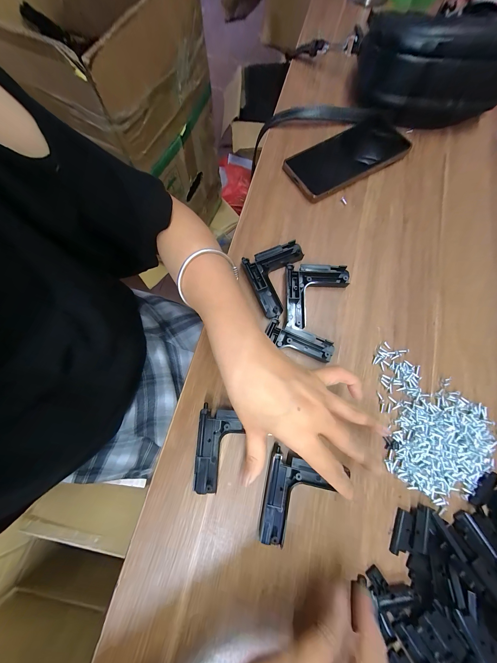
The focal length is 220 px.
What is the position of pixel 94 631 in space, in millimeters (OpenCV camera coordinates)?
(-322, 627, 455)

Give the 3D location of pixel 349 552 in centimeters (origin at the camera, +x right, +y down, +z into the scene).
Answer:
(9.0, 19.7, 19.3)

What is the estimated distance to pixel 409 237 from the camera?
0.281m

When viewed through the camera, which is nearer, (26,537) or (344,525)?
(344,525)

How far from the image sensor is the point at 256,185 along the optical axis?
302 mm

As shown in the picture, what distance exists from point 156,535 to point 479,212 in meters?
0.511

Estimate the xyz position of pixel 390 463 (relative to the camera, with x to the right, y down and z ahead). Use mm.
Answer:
(138, 128, 211)

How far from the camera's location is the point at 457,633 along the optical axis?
6.75 inches

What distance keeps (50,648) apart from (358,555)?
0.663m

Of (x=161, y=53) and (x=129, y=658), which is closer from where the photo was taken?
(x=129, y=658)

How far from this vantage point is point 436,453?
209 millimetres

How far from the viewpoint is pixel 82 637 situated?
440 millimetres

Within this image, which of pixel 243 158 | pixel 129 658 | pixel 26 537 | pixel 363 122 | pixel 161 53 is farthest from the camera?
pixel 243 158

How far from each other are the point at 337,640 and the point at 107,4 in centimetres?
92.1

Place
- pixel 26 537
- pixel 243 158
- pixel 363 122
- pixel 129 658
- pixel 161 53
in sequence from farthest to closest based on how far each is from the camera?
pixel 243 158, pixel 26 537, pixel 161 53, pixel 363 122, pixel 129 658

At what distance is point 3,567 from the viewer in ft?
1.506

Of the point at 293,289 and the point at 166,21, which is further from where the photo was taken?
the point at 166,21

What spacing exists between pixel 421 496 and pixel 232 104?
1503 mm

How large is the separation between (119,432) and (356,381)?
1.071 ft

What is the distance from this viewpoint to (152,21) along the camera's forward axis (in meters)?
0.303

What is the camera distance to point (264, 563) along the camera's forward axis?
189 millimetres

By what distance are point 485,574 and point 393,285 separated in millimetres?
270

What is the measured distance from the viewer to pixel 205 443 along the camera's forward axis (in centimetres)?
20.5
